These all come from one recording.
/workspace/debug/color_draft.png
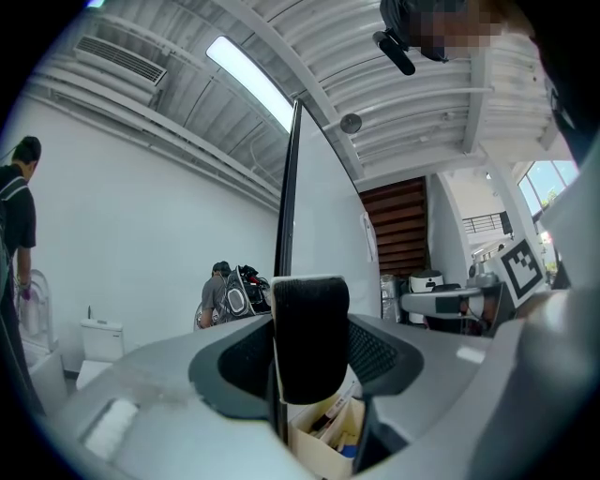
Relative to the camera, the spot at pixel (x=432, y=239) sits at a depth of 239.4 centimetres.
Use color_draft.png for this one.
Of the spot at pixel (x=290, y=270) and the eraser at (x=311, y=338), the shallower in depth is the eraser at (x=311, y=338).
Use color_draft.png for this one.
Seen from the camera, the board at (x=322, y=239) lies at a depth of 28.6 centimetres.
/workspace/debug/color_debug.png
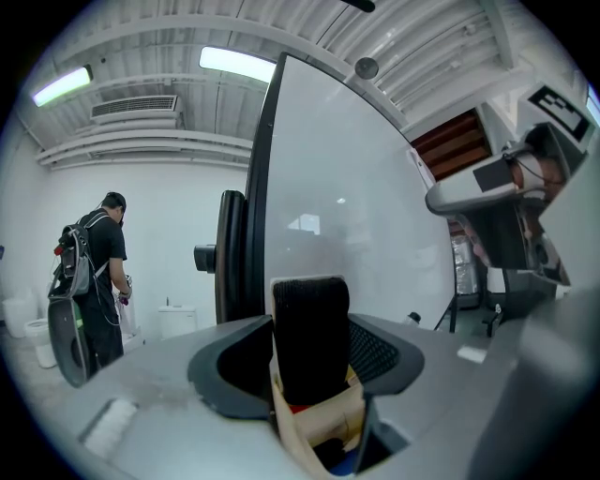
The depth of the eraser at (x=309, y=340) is 9.0 centimetres.
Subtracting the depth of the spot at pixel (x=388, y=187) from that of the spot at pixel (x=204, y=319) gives 103.8 centimetres.
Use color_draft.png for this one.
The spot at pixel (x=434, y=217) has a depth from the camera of 211.4 centimetres.
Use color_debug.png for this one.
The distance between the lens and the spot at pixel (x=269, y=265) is 12.2 centimetres.
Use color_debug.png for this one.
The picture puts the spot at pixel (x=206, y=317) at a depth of 134.0 centimetres.
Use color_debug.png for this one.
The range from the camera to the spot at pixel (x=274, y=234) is 13.0 centimetres.
